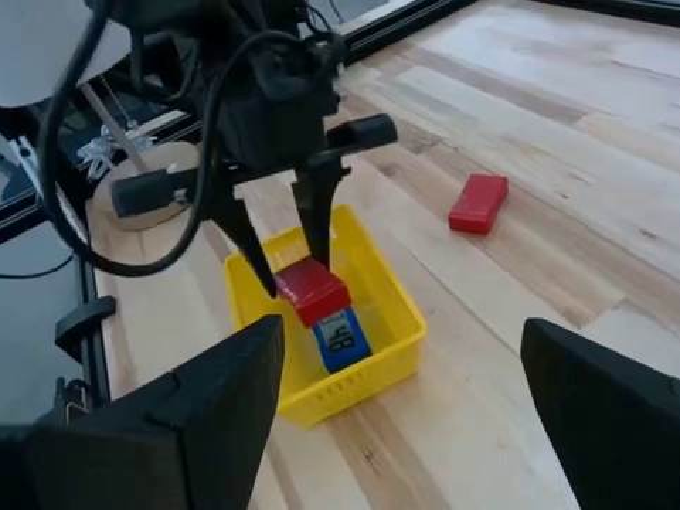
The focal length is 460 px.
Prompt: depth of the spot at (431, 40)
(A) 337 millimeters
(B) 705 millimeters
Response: (B)

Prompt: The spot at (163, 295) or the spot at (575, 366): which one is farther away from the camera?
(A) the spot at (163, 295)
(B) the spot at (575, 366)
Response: (A)

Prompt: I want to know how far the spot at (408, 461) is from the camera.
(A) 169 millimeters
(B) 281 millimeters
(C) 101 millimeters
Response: (B)

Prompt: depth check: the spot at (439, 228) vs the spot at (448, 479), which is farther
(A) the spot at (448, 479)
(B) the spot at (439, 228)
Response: (B)

